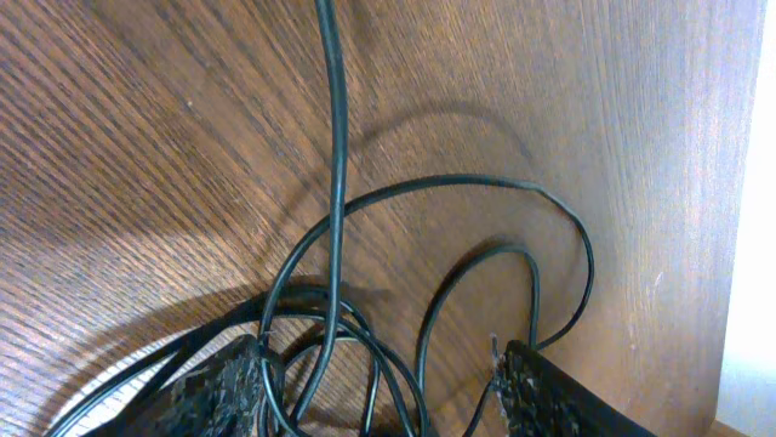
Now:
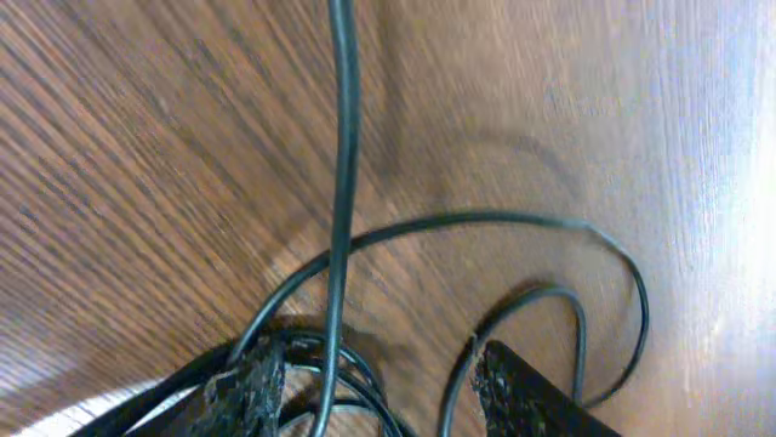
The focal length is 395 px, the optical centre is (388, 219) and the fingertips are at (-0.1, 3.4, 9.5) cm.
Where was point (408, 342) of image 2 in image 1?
[384, 289]
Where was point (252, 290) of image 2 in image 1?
[260, 246]
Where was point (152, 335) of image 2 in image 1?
[187, 281]
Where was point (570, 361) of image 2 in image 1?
[525, 310]
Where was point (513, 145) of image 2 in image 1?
[468, 123]
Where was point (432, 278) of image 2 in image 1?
[403, 236]
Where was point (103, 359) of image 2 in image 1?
[152, 299]
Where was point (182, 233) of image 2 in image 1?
[206, 201]
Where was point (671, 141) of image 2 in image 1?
[608, 117]
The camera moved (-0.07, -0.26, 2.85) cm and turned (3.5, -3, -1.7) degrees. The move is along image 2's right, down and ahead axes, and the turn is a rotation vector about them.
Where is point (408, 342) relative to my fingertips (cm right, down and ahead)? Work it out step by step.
In image 1: (384, 289)
Lens distortion: small
With the camera's turn undone = (384, 289) rotated by (-3.5, 3, 1.7) degrees = (402, 314)
Disparity in y = 314 - 342 = -28 px
Pixels from centre = 314 - 219 = 95 px
Depth = (focal length * move down - pixels from centre * move ahead) / disparity = (395 * (-0.26) - 95 * 2.85) / (-28) = (-102.7 - 270.75) / (-28) = -373.45 / (-28) = 13.3 cm
Right of the camera = (x - centre x) * depth / focal length = (408 - 388) * 13.3 / 395 = 0.7 cm
Down from the camera = (y - centre y) * depth / focal length = (342 - 219) * 13.3 / 395 = 4.1 cm
From the fingertips = (right, down, depth) - fingertips = (0.7, 4.1, 13.3) - (-0.1, 3.4, 9.5) = (0.8, 0.7, 3.8) cm
Between the fingers? no
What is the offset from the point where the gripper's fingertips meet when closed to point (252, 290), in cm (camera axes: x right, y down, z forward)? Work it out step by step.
In image 1: (260, 246)
Lens distortion: small
With the camera's turn undone = (260, 246) rotated by (-3.5, 3, 1.7) degrees = (281, 266)
Disparity in x = 281 - 252 = 29 px
Pixels from centre = 281 - 388 = -107 px
Depth = (focal length * move right - pixels from centre * move ahead) / disparity = (395 * (-0.07) - (-107) * 2.85) / 29 = (-27.65 - (-304.95)) / 29 = 277.3 / 29 = 9.6 cm
Right of the camera = (x - centre x) * depth / focal length = (252 - 388) * 9.6 / 395 = -3.3 cm
Down from the camera = (y - centre y) * depth / focal length = (290 - 219) * 9.6 / 395 = 1.7 cm
From the fingertips = (right, down, depth) - fingertips = (-3.3, 1.7, 9.6) - (-0.1, 3.4, 9.5) = (-3.2, -1.7, 0.1) cm
Between the fingers? maybe
